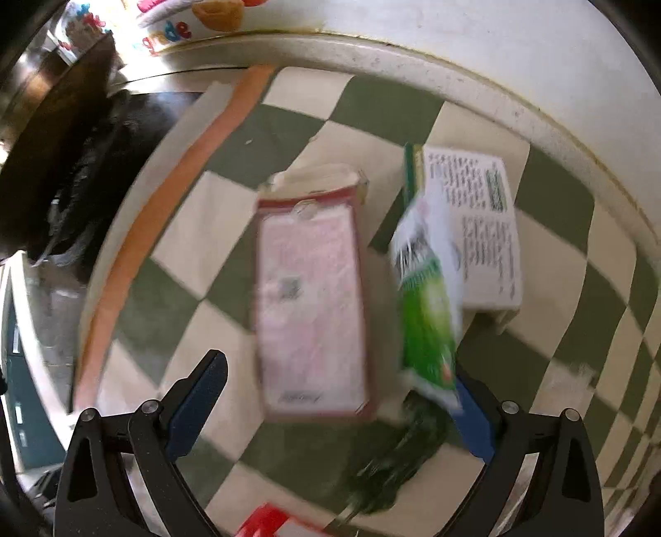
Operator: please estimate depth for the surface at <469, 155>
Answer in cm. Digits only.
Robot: 12.3
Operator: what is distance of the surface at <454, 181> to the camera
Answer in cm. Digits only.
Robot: 12.2
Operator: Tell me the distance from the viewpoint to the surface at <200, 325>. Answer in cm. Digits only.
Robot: 14.9
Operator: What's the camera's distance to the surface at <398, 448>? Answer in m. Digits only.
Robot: 0.118
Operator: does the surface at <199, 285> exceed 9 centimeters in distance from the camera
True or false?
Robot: true
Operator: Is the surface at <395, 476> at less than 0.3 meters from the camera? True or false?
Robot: true
